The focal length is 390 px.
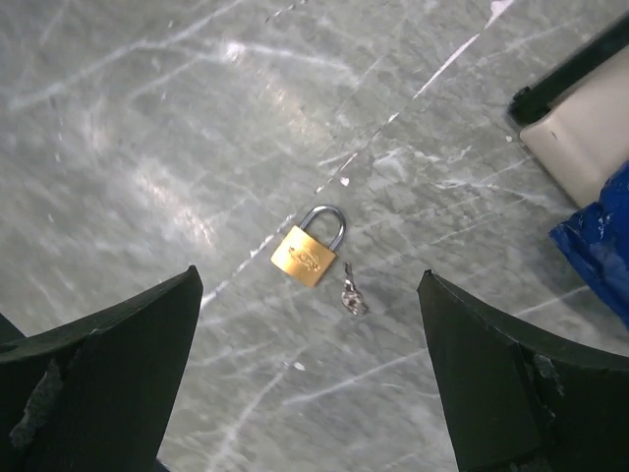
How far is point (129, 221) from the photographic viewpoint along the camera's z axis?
28.3cm

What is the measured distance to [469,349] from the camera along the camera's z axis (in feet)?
0.322

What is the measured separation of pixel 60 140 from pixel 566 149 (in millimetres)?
351

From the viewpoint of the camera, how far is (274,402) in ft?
0.970

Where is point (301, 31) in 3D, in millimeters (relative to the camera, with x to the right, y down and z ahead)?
(-14, -142, 270)

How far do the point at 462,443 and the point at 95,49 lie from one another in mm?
320

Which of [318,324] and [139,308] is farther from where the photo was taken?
[318,324]

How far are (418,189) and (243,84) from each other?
0.146 meters

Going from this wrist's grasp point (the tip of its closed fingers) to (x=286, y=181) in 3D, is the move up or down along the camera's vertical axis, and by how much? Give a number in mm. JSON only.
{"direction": "up", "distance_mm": 56}

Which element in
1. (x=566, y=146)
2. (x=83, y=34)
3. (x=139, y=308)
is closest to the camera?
(x=139, y=308)

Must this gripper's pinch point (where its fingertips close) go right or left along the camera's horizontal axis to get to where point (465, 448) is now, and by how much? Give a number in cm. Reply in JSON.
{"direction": "right", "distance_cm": 4.3}

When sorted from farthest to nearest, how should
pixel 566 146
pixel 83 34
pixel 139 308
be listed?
pixel 83 34 > pixel 566 146 > pixel 139 308

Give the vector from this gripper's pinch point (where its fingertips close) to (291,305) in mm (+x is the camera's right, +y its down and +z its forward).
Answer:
(-17, 35, 139)

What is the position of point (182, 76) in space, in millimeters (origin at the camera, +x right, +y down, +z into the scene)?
(-99, -112, 273)

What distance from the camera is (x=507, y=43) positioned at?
270 mm

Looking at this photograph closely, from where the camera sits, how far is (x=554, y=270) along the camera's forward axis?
285mm

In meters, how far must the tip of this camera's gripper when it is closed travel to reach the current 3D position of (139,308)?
0.063

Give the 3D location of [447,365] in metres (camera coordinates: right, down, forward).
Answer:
(0.038, 0.039, 0.116)

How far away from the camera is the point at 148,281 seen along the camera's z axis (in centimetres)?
28.7

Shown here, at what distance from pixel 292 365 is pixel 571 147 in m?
0.246

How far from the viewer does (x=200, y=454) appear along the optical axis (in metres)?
0.300

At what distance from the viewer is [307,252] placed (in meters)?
0.273

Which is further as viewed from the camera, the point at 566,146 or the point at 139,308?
the point at 566,146

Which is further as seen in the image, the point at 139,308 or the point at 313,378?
the point at 313,378

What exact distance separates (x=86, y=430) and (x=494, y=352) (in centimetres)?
8.8

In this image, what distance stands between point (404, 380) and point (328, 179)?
0.162 m

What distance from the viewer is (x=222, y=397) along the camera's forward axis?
0.969ft
